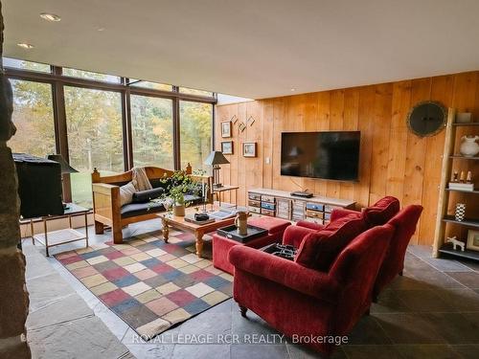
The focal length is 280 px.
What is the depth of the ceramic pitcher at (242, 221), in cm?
303.5
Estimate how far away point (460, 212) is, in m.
3.539
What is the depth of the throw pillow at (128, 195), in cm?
453.1
